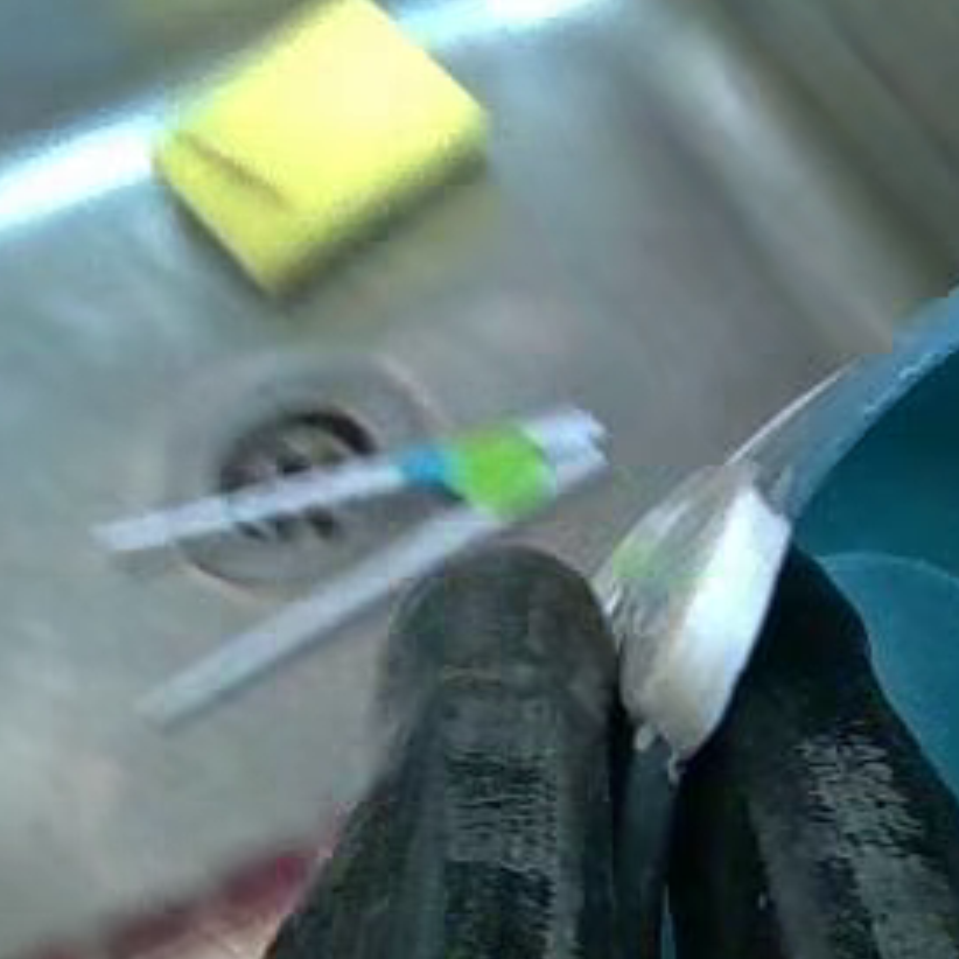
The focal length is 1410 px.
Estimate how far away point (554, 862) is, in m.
0.056
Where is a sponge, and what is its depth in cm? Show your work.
Position in the image: (341, 120)
Edges: (210, 230), (422, 53)
Apparent size = sqrt((422 - 210)^2 + (230 - 53)^2) = 276 px
Real size: about 9.1 cm
Depth = focal length * real size / apparent size = 1410 * 9.1 / 276 = 46.5 cm
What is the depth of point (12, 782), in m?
0.398
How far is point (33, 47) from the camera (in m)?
0.444
